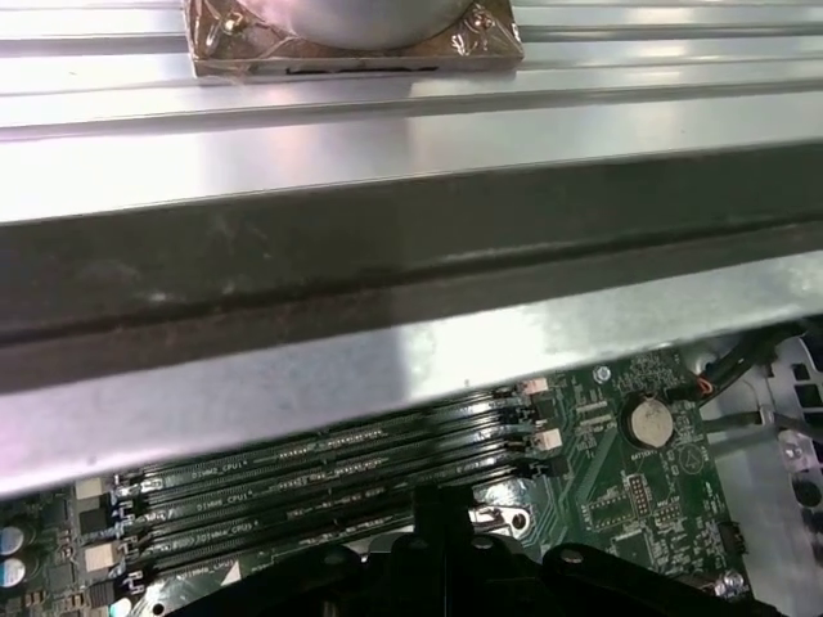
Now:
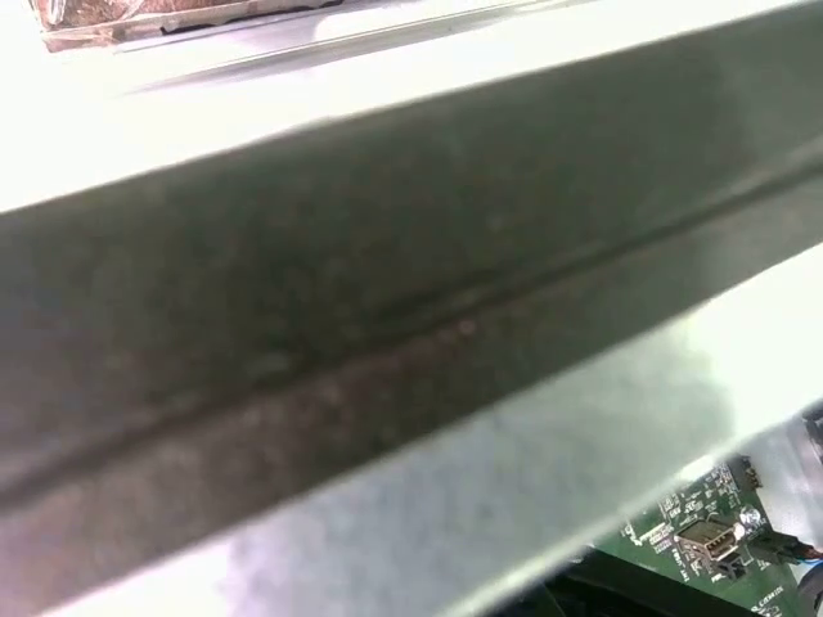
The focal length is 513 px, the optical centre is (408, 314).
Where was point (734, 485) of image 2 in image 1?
[722, 549]
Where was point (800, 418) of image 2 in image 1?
[795, 501]
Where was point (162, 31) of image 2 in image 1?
[287, 71]
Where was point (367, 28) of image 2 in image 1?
[453, 93]
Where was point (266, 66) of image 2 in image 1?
[365, 111]
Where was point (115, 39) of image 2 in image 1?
[249, 72]
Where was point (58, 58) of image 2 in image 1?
[200, 80]
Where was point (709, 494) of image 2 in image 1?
[696, 550]
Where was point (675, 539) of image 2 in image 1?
hidden
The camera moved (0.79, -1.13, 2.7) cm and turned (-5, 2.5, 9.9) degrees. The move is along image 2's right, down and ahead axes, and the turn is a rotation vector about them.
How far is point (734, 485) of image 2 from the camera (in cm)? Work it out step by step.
Same point in image 1: (722, 549)
Lens distortion: small
Without the rotation = (722, 549) rotated by (5, -2.5, -9.9) degrees = (713, 440)
Parallax in y = 440 - 485 = -45 px
Pixels from centre = 440 - 314 = 126 px
Depth = (focal length * move down - pixels from centre * move ahead) / parallax = (513 * (-1.13) - 126 * 2.7) / (-45) = (-579.69 - 340.2) / (-45) = -919.89 / (-45) = 20.4 cm
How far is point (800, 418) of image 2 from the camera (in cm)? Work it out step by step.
Same point in image 1: (795, 501)
Lens distortion: small
Without the rotation = (795, 501) rotated by (5, -2.5, -9.9) degrees = (774, 384)
Parallax in y = 384 - 418 = -34 px
Pixels from centre = 384 - 314 = 70 px
Depth = (focal length * move down - pixels from centre * move ahead) / parallax = (513 * (-1.13) - 70 * 2.7) / (-34) = (-579.69 - 189) / (-34) = -768.69 / (-34) = 22.6 cm
